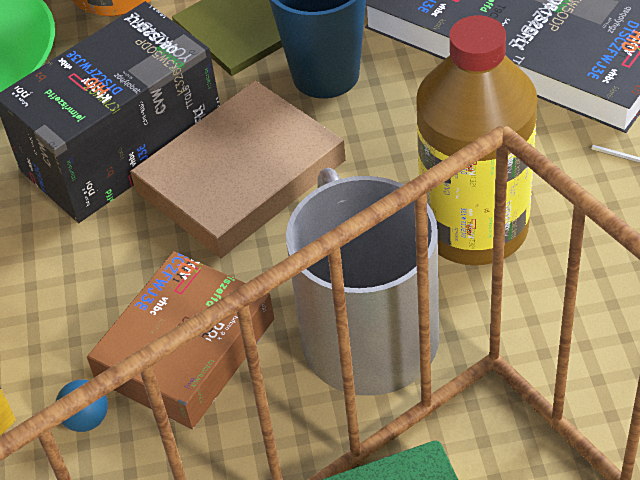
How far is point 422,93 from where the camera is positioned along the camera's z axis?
0.77m

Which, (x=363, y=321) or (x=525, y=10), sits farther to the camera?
(x=525, y=10)

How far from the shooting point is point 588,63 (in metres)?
0.90

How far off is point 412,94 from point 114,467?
13.08 inches

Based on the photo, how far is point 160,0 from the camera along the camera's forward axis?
1.01 meters

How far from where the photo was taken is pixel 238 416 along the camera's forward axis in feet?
2.55

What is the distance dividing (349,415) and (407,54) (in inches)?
13.04

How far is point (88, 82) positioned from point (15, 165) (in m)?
0.10

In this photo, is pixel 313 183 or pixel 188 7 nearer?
pixel 313 183

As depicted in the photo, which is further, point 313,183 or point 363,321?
point 313,183

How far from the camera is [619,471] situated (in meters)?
0.73

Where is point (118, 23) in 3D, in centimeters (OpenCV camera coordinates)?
(-13.1, -14.1, 89.1)

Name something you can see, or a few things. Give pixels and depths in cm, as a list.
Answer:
- bottle (460, 118): 74.6 cm

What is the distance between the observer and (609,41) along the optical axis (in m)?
0.91

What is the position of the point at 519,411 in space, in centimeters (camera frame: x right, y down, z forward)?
(11.2, 9.6, 76.5)

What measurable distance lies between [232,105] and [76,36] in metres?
0.16

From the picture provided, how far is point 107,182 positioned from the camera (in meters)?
0.88

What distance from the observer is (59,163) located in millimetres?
833
